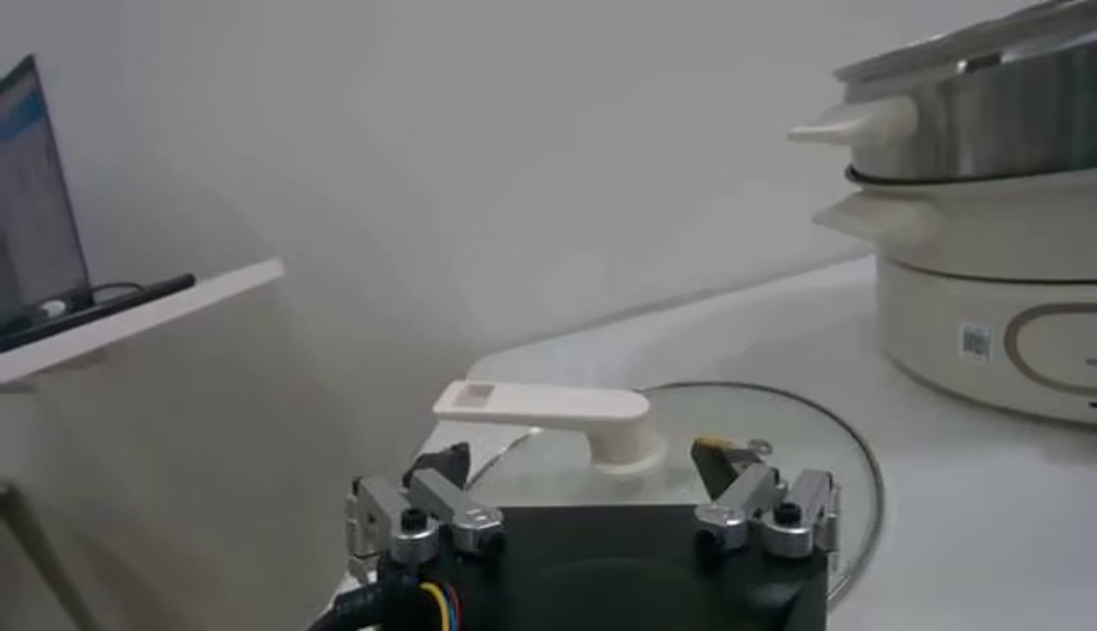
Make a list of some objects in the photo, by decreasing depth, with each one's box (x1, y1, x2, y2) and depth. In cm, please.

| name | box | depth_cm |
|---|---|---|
| glass pot lid | [468, 382, 883, 604] | 38.7 |
| white electric steamer pot | [790, 0, 1097, 424] | 28.6 |

